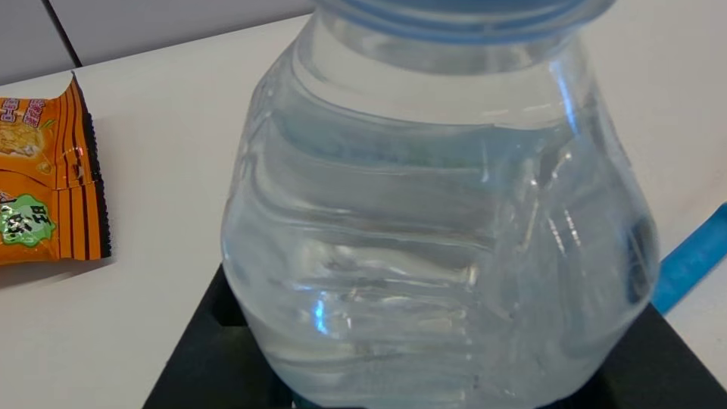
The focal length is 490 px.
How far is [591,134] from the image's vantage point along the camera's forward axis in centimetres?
26.8

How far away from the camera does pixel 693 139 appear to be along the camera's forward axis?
0.863ft

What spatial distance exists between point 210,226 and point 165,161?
5.5cm

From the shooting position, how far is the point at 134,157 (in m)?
0.26

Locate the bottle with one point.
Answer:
(438,217)

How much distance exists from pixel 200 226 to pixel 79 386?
0.262ft

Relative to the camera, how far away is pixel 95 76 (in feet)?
1.02

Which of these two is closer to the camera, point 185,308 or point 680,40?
point 185,308

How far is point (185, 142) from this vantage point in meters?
0.27

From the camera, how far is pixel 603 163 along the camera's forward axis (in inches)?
9.92

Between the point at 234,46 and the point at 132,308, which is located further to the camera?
the point at 234,46

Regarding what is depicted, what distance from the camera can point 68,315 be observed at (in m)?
0.20

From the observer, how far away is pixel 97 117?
283 mm

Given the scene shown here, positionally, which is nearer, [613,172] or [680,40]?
[613,172]

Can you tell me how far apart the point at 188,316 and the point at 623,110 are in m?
0.26

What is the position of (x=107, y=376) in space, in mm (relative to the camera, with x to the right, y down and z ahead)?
(-95, 64, 183)

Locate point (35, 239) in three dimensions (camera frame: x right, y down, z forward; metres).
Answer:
(-0.135, 0.014, 0.202)

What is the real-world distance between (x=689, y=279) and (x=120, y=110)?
304 mm
